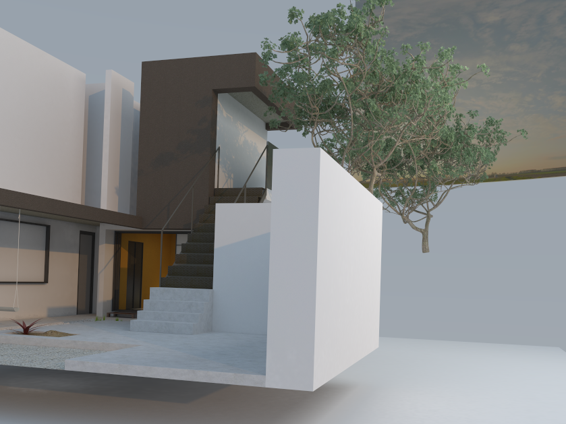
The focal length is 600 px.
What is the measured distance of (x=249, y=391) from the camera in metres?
8.78

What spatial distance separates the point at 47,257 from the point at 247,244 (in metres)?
5.42

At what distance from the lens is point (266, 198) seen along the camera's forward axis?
13070 millimetres

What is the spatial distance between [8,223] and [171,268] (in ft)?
12.2

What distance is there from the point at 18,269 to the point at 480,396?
9369 millimetres

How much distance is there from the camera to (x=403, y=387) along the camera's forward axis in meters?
9.47

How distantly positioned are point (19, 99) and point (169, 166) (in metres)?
3.29

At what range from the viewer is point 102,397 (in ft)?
26.5

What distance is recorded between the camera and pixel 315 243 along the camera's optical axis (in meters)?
5.75

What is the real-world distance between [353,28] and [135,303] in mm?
9040

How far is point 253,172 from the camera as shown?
51.3 ft

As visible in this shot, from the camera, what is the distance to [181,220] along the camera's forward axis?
13095 mm

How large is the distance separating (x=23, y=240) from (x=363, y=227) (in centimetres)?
791

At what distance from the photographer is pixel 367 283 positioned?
8.46m

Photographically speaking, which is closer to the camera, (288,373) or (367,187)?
(288,373)

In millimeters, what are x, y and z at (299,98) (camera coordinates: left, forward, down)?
(-315, 11686, -2177)

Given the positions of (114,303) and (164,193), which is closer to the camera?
(164,193)

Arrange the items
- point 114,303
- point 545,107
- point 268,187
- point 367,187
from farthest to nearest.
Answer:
point 367,187
point 545,107
point 114,303
point 268,187

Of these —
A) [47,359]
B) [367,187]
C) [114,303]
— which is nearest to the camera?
[47,359]

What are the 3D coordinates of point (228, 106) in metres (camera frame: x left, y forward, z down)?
(1.26, 14.07, -2.41)

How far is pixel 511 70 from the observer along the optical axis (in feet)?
71.9

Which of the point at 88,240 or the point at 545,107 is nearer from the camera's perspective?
the point at 88,240

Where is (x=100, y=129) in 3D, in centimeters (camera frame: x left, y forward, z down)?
(457, 1531, -205)
